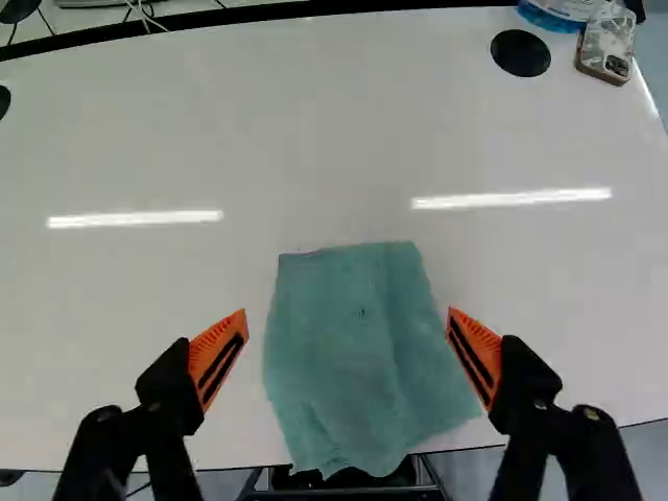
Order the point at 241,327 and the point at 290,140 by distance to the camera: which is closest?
the point at 241,327

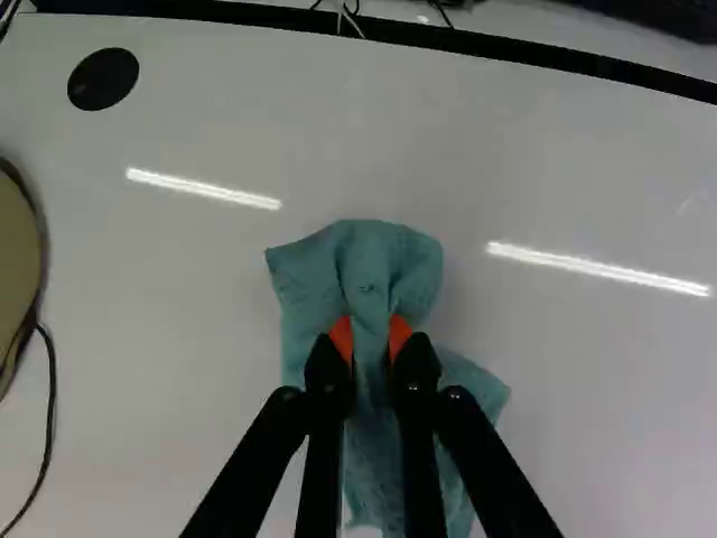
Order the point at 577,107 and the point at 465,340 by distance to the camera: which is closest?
the point at 465,340

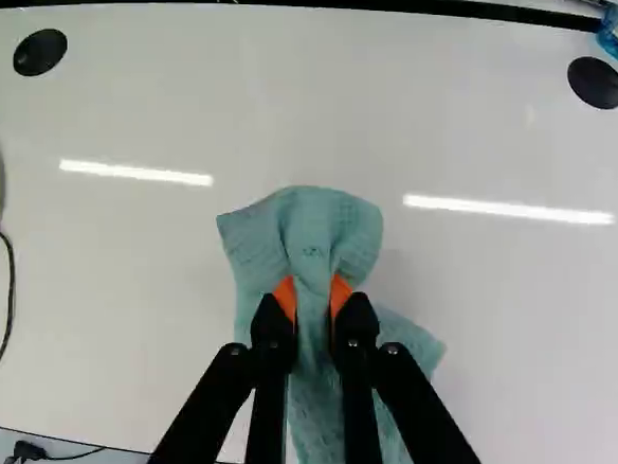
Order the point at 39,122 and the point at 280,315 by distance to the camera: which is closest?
the point at 280,315

